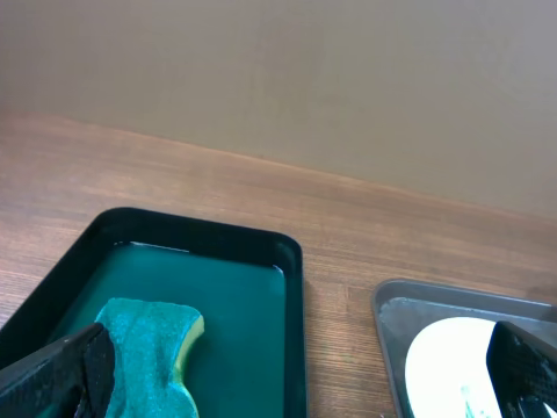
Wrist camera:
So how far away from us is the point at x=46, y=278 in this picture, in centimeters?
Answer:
approximately 26.6 centimeters
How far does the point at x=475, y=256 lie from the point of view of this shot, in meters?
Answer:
approximately 0.478 meters
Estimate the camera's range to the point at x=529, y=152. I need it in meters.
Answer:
approximately 0.577 meters
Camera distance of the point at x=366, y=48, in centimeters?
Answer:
approximately 51.5 centimeters
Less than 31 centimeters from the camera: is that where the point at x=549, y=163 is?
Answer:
no
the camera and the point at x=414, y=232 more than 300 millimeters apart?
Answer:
yes
